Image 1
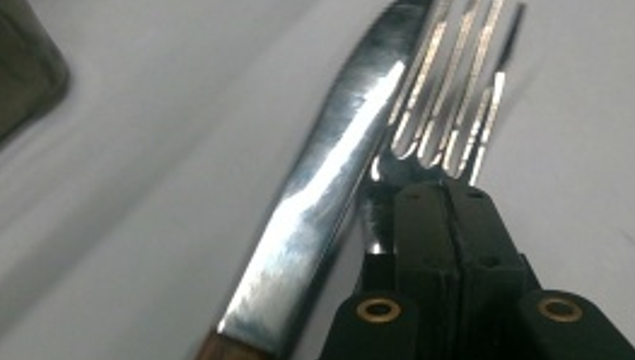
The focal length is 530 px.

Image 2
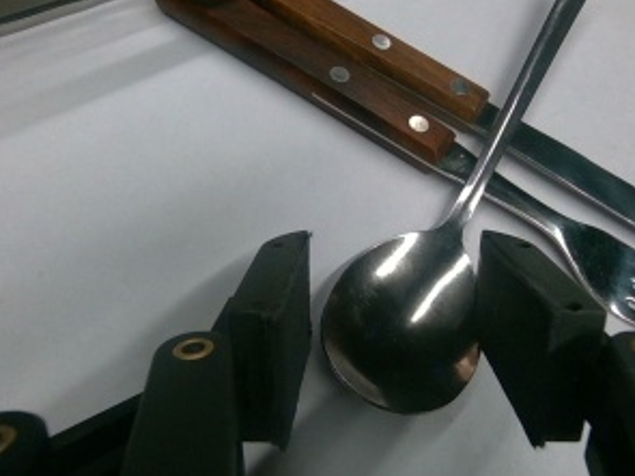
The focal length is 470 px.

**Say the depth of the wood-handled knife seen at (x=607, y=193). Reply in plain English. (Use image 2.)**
Roughly 137 millimetres from the viewpoint.

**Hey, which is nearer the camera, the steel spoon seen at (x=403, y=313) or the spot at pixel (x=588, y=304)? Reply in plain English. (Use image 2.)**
Looks like the spot at pixel (x=588, y=304).

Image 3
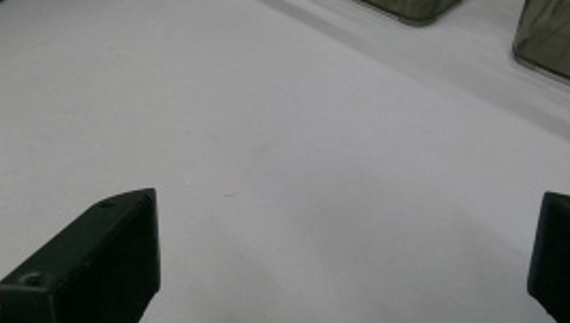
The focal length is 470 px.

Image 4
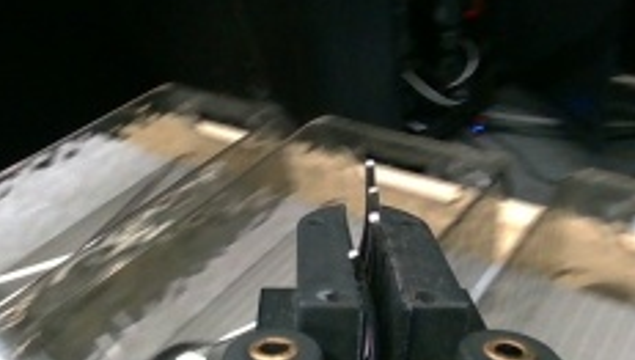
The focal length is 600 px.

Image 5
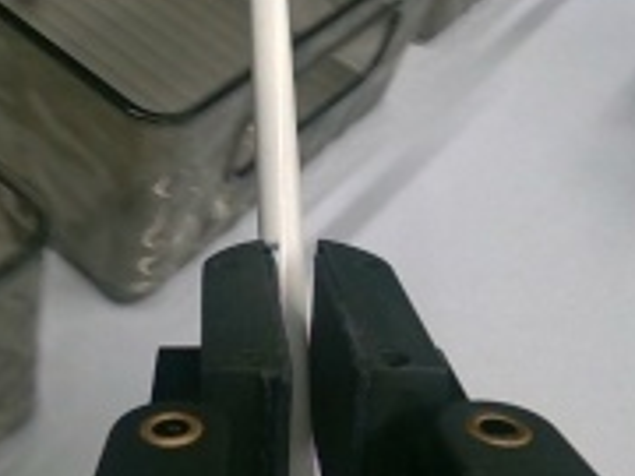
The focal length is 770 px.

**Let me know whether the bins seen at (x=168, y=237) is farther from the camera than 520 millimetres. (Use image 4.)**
No.

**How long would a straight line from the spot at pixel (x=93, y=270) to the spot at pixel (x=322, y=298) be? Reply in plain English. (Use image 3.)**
approx 83 millimetres

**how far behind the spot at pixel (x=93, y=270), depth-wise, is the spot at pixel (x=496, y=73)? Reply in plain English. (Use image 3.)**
128 millimetres farther.

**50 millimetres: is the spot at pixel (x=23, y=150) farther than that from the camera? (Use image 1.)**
Yes.

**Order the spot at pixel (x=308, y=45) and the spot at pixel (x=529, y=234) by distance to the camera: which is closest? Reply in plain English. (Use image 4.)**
The spot at pixel (x=529, y=234) is nearer the lens.

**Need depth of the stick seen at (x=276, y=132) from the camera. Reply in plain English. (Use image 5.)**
Its depth is about 112 millimetres.

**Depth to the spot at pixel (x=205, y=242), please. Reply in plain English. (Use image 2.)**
116 millimetres or so.

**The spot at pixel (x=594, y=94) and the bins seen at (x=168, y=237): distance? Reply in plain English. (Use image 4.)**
Roughly 1394 millimetres in a straight line.

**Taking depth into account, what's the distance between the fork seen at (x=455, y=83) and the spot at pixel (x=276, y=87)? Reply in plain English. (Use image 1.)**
It comes to 43 millimetres.

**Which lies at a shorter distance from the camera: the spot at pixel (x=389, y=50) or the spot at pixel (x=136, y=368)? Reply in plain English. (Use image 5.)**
The spot at pixel (x=136, y=368), by the look of it.

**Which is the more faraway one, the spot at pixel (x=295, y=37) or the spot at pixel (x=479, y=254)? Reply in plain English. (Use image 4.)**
It would be the spot at pixel (x=295, y=37).

